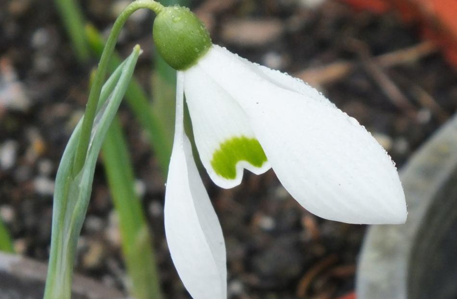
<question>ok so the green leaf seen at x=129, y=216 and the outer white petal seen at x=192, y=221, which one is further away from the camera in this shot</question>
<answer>the green leaf</answer>
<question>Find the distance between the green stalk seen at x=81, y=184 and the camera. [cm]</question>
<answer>8.8 centimeters</answer>
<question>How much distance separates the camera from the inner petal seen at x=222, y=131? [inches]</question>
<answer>3.3 inches</answer>
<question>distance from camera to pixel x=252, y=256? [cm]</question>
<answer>15.1 centimeters</answer>
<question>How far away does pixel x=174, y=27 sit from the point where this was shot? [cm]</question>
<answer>8.2 centimeters</answer>
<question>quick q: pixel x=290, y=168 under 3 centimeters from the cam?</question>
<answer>nope</answer>
